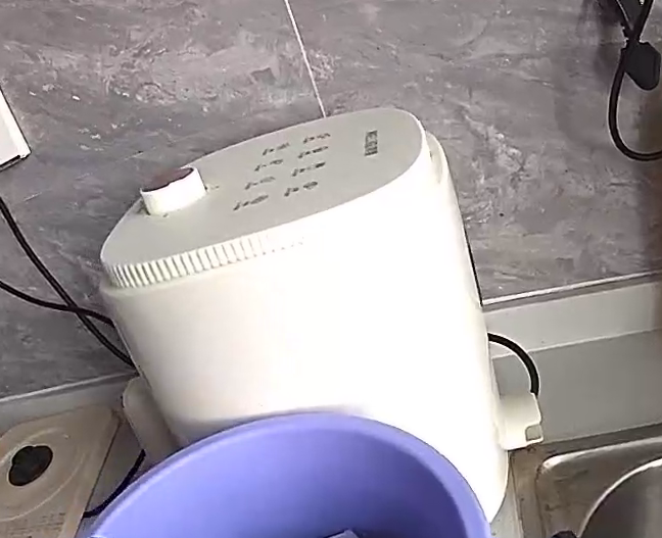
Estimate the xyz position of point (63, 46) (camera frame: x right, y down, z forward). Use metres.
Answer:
(-0.216, -0.191, 0.463)

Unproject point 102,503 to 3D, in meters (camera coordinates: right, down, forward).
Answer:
(-0.207, 0.205, 0.509)

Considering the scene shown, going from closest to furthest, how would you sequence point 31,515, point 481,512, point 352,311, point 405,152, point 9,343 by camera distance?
point 481,512 < point 352,311 < point 405,152 < point 31,515 < point 9,343

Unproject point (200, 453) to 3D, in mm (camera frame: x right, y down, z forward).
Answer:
(-64, 90, 294)

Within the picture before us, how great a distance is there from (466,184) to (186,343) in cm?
28.2

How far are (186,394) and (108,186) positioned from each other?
27.3cm

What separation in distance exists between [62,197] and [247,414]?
327mm

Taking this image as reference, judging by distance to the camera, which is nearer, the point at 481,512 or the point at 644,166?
the point at 481,512

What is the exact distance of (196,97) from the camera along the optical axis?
18.88 inches

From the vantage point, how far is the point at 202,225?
0.309 meters

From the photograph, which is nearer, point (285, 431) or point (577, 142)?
point (285, 431)

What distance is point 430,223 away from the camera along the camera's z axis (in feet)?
0.957

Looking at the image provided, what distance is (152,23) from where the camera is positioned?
1.484 feet

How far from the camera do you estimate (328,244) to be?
0.276 meters

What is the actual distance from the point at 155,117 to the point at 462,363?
12.61 inches

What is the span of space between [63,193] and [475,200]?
0.355m

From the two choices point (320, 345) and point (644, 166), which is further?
point (644, 166)

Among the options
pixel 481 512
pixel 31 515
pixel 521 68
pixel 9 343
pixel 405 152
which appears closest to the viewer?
pixel 481 512

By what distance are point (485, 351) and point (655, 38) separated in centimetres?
27.7

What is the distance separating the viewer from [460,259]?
1.040 ft

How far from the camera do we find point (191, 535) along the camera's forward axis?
29.7cm

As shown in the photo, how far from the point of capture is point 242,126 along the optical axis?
489 mm

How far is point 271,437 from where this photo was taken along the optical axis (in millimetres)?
295
